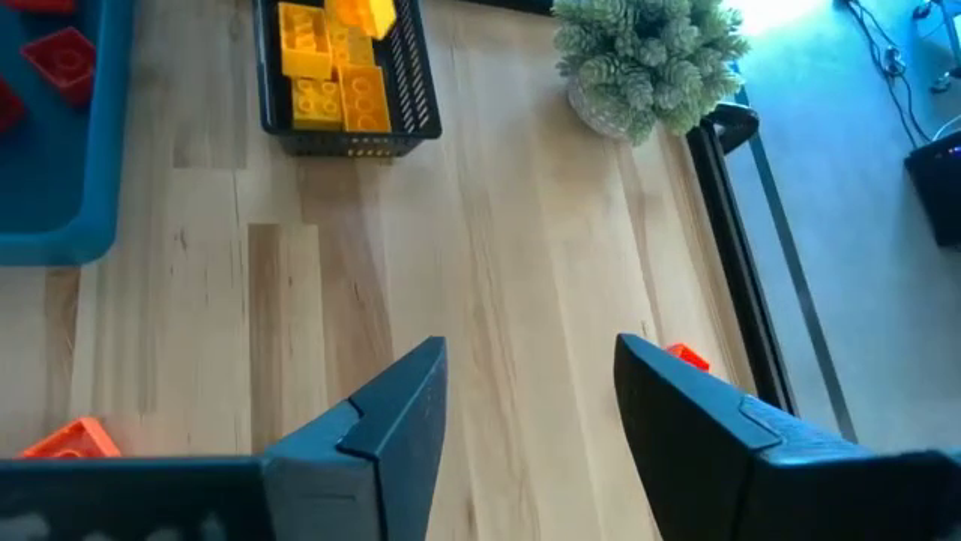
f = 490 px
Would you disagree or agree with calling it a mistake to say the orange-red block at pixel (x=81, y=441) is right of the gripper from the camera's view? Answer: agree
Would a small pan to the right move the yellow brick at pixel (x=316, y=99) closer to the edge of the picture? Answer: yes
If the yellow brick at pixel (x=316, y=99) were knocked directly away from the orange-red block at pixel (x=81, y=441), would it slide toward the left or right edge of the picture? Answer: right
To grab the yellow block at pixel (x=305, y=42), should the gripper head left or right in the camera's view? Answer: left
